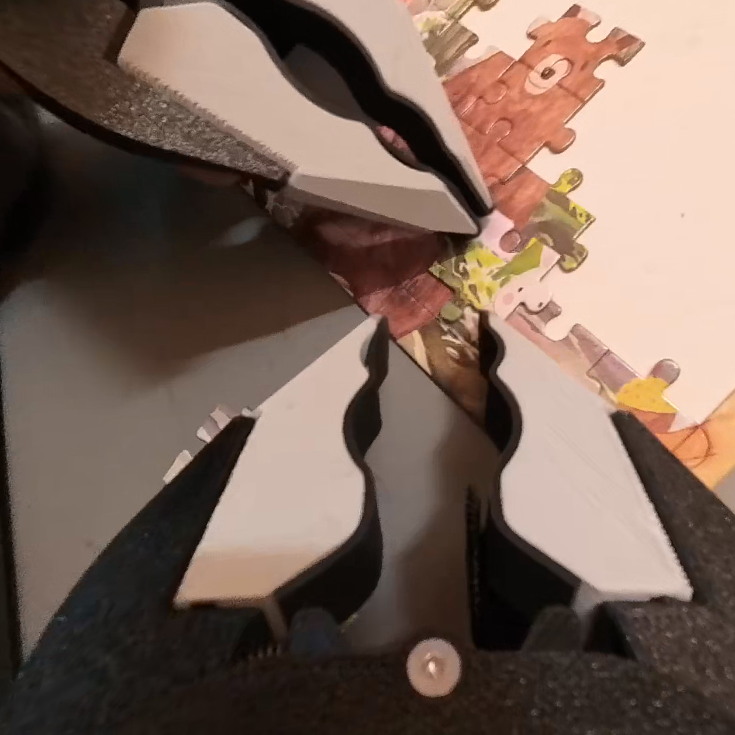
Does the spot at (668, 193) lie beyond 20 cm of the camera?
no

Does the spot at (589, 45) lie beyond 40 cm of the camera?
no

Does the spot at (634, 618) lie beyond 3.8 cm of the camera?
yes

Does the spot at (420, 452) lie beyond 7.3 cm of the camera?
yes

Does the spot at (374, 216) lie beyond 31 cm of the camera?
no

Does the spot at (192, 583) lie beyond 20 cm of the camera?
no

